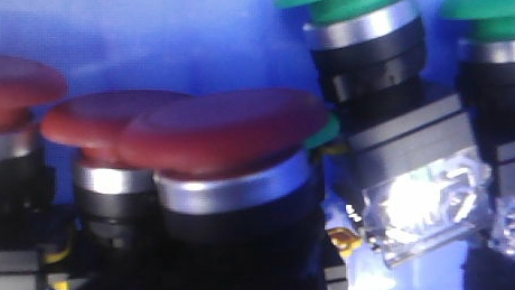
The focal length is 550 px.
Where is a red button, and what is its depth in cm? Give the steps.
Location: (215, 136)
Edge pixels: (120, 153), (327, 116)
Size in pixels = √((327 − 120)² + (153 − 116)²) = 210 px
Actual size ≈ 3.9 cm
Distance from the camera = focal length × actual size ÷ size in pixels = 550 × 3.9 ÷ 210 = 10.2 cm
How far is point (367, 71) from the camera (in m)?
0.14
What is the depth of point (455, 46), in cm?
16.8
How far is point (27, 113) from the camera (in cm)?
12.5
